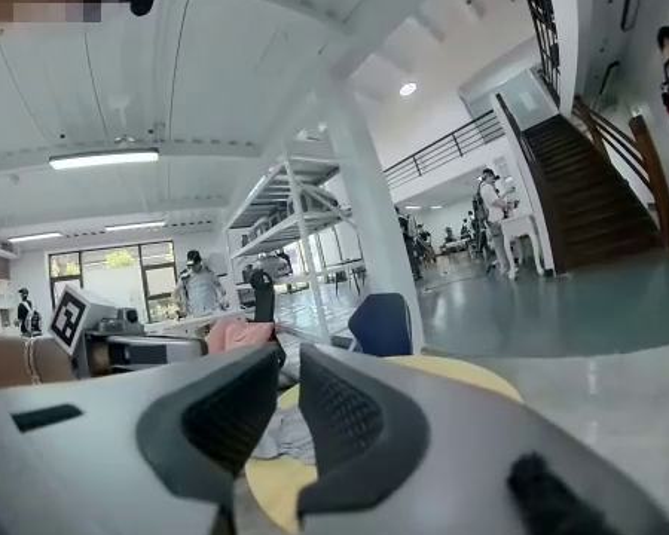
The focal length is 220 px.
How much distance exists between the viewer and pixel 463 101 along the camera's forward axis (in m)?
5.163

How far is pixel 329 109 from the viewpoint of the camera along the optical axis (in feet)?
5.166

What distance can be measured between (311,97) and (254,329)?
2.048 meters

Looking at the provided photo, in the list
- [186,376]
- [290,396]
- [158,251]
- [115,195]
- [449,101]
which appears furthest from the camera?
[449,101]

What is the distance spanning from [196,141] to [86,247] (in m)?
3.784

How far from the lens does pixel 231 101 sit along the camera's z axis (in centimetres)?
172.3

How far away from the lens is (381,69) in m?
4.840

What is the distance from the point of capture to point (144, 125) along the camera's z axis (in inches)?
59.10

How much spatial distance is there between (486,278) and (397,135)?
5.638 metres

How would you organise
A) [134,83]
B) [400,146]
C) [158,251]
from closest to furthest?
[134,83]
[158,251]
[400,146]

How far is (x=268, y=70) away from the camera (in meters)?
1.498

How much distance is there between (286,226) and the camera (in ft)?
5.152

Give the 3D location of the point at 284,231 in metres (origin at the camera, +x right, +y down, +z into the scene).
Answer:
(-0.418, -0.306, 1.846)

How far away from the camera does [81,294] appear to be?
0.505 ft

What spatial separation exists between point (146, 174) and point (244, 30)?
2.539m

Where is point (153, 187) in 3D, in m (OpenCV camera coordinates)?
(-2.927, -1.239, 2.743)

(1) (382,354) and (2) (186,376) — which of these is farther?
(1) (382,354)

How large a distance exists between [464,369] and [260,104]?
8.791ft

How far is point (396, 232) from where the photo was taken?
162.1 centimetres

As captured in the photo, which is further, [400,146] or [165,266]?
[400,146]

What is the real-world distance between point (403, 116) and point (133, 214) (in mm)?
8011

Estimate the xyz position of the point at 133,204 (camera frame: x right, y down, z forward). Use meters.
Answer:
(-3.603, -1.042, 2.904)

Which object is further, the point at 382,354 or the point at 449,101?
the point at 449,101
